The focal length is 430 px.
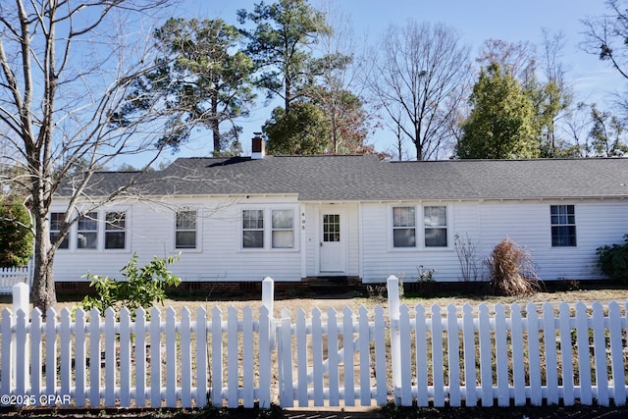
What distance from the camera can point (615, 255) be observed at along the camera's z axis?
13.3 m

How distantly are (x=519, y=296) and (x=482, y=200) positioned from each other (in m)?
3.36

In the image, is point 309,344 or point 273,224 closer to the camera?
point 309,344

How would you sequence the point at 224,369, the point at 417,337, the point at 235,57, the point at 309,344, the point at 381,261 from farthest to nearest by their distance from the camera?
1. the point at 235,57
2. the point at 381,261
3. the point at 309,344
4. the point at 224,369
5. the point at 417,337

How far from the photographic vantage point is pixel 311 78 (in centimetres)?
2939

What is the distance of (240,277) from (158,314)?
10.1 m

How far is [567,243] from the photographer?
14.2 meters

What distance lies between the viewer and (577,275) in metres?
14.0

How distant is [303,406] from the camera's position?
4426 mm

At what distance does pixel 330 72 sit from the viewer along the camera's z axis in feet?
93.4

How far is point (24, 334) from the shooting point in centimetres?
449

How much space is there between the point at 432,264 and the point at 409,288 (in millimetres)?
1079

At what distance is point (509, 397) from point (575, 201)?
11895mm

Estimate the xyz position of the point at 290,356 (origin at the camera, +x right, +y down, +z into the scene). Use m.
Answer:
(-0.24, 1.54, 4.45)

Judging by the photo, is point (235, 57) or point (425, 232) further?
point (235, 57)

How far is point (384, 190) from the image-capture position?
1446 cm

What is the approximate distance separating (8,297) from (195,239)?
20.3 feet

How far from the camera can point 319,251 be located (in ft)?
48.1

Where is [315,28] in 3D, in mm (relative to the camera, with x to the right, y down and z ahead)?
(101, -12341, 29141)

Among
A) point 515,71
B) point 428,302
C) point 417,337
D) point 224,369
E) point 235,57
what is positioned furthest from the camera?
point 515,71

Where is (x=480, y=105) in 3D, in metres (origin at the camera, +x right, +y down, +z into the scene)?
(10.48, -6.56, 26.88)

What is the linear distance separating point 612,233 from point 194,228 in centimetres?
1394

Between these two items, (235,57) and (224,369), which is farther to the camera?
(235,57)
